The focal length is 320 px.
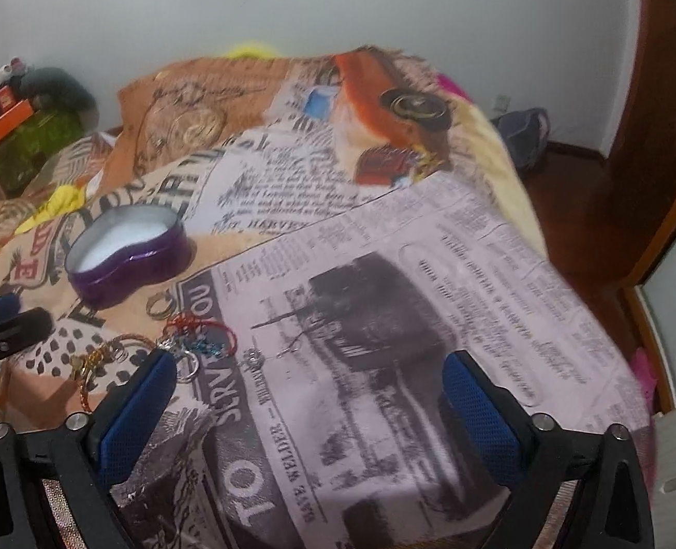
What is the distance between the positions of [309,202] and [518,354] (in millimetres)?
199

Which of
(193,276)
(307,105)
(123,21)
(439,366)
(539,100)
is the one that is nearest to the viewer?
(439,366)

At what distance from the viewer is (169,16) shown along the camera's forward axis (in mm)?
905

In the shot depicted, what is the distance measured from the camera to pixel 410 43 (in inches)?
43.55

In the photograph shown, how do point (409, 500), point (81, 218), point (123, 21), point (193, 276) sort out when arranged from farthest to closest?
point (123, 21) → point (81, 218) → point (193, 276) → point (409, 500)

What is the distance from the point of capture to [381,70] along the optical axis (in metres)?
0.59

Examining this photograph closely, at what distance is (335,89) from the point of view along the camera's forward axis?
0.60m

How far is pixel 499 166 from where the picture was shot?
48.0 cm

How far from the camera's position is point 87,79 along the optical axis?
1.03 metres

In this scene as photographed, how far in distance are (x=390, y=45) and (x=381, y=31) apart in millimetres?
73

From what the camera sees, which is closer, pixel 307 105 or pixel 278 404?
pixel 278 404

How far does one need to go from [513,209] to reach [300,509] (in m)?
0.47

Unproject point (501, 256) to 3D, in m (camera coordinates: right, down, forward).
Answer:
(0.115, -0.011, 0.202)

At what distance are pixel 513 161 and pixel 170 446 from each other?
1.42 metres

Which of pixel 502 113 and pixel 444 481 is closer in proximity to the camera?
pixel 444 481

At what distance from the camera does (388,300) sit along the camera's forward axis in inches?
7.35

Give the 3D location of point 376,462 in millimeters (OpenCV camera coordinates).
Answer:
(18, 79, 118)

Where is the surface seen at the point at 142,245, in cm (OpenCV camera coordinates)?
(-13.4, -2.0, 19.1)

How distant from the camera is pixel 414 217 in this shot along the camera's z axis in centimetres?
24.2

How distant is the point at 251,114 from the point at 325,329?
0.42 m

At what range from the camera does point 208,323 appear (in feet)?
0.59

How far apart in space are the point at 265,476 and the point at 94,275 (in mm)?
168

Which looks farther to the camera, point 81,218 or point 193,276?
point 81,218
